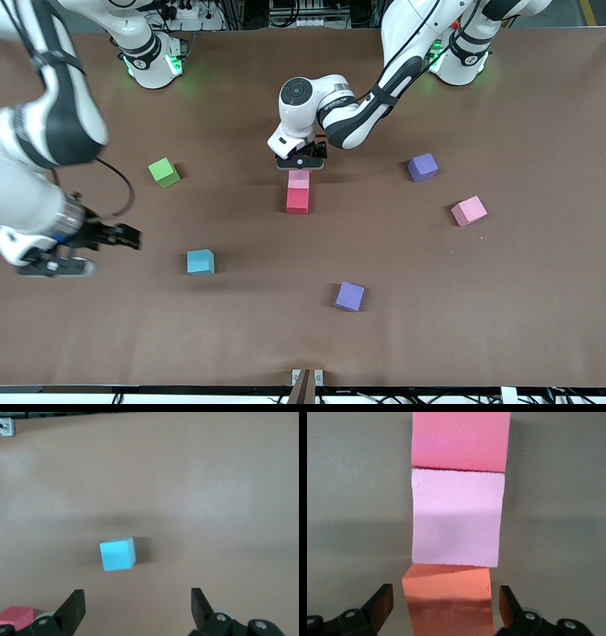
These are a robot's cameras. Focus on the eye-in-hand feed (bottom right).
Query: How long is a straight line from the fingertips to the light pink block at pixel (455,518) (centimeters)?
Result: 8.0
